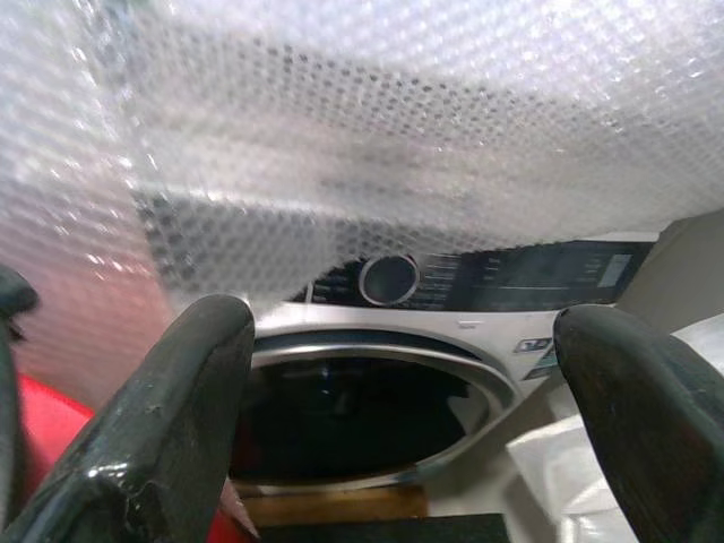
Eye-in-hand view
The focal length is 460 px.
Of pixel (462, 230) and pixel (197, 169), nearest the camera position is pixel (197, 169).
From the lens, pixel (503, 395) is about 20.3 in away.
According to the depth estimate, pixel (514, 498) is 31.0 in from the camera.
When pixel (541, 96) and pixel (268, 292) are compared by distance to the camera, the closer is pixel (541, 96).
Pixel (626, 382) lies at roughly 2.9 in from the camera.
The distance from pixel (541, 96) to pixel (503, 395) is 14.8 in.
